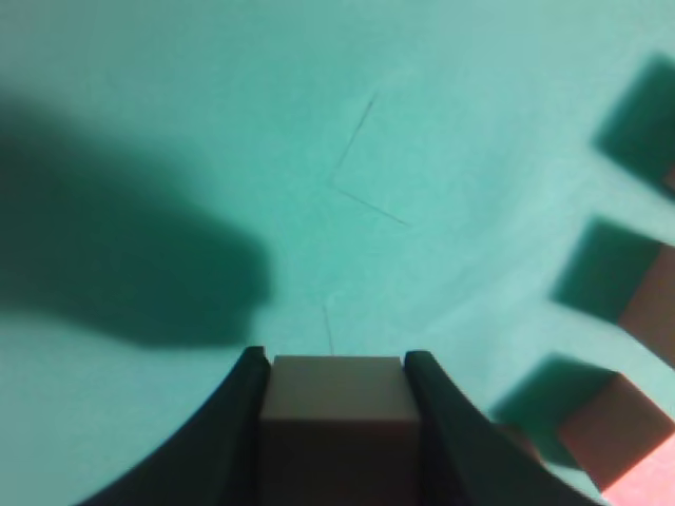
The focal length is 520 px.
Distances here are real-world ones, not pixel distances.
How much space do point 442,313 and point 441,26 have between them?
0.278 feet

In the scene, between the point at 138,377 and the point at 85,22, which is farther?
the point at 138,377

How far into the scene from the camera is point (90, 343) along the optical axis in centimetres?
16.1

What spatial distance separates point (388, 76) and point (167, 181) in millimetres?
69

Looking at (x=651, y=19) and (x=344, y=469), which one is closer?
(x=344, y=469)

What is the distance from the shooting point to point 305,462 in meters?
0.09

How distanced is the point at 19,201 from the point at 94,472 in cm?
9.2

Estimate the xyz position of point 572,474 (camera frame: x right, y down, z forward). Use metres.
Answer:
(0.082, 0.085, 0.183)

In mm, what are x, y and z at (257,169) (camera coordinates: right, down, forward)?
(-24, -19, 149)

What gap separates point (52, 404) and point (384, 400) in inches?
4.83

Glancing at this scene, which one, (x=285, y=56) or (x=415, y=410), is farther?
(x=285, y=56)

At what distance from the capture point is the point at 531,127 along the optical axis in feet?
0.49

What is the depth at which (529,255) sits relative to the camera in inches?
6.29

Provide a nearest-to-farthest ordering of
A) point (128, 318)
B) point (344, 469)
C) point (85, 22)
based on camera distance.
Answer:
point (344, 469)
point (85, 22)
point (128, 318)

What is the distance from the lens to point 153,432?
16.9 cm

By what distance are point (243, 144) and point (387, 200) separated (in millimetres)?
45

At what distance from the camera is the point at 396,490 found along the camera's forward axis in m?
0.09

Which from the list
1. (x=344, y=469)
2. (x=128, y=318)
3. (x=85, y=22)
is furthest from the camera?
(x=128, y=318)

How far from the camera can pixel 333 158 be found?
14.9 cm

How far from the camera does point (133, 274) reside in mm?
155

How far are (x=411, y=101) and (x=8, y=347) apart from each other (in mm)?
143

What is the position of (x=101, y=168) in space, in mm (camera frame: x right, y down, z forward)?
(-67, -19, 147)

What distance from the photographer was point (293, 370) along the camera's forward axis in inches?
4.31
